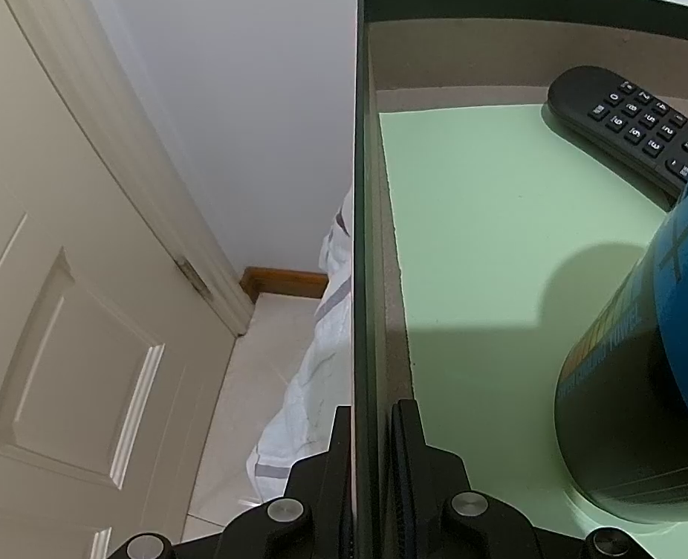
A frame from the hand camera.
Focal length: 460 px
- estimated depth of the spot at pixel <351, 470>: 8.9 centimeters
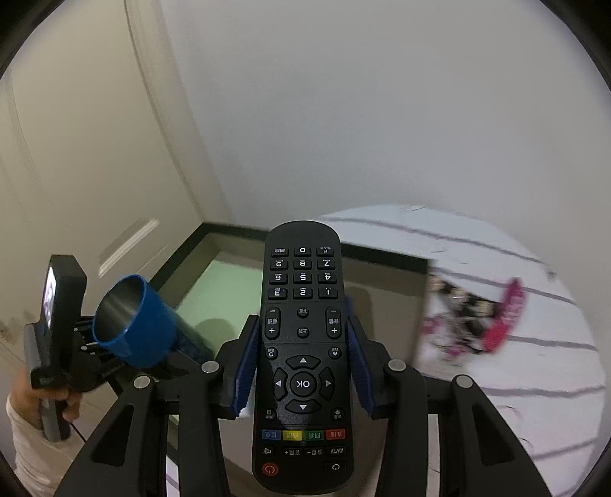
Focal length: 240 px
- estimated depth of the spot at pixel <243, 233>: 30.0 centimeters
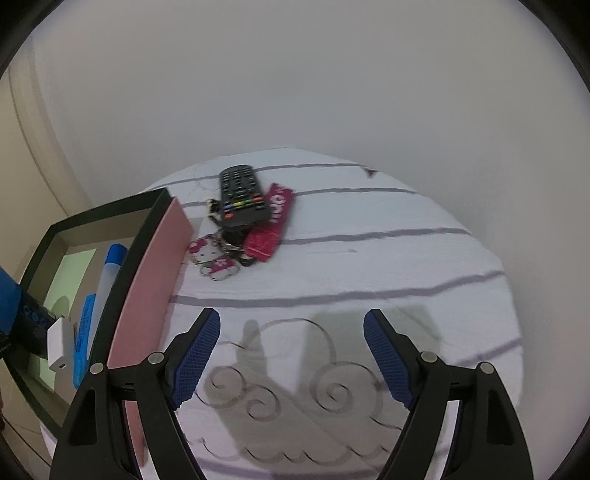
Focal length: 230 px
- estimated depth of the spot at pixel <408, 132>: 26.8 centimeters
